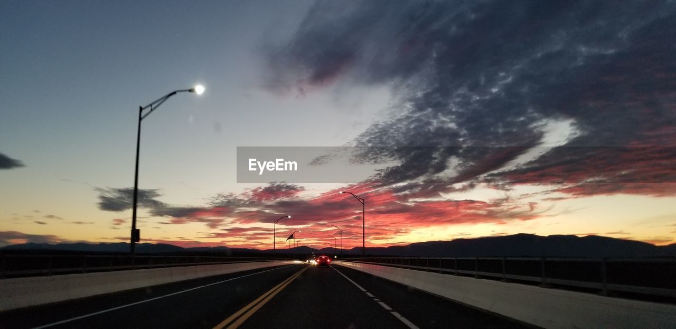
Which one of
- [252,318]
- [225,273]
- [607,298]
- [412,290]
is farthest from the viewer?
[225,273]

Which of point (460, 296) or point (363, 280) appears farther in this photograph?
point (363, 280)

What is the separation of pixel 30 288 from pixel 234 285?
39.6 feet

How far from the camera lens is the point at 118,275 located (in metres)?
21.2

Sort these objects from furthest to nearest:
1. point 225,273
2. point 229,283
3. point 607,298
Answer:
point 225,273
point 229,283
point 607,298

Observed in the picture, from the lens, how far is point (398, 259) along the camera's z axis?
38.4m

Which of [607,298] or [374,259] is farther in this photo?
[374,259]

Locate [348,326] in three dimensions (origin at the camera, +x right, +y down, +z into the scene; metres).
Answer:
(0.22, 3.49, 11.55)

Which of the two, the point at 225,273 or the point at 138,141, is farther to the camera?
the point at 225,273

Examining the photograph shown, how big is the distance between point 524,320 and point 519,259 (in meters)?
3.14

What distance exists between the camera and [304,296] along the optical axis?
1930cm

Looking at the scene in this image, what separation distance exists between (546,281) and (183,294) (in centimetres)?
1296

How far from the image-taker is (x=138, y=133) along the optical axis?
26.2 m

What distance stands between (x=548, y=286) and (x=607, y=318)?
457cm

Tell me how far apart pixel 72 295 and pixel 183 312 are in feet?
18.4

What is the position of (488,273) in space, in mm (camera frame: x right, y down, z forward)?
(4773, 3435, 16906)

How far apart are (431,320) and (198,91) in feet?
51.2

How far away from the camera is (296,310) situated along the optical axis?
14.5m

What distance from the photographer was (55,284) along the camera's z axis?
16375mm

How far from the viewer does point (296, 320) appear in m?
12.5

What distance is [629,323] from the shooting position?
26.1ft

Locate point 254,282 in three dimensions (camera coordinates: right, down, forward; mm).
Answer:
(-4660, 6583, 29922)

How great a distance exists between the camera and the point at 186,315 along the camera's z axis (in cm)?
1312
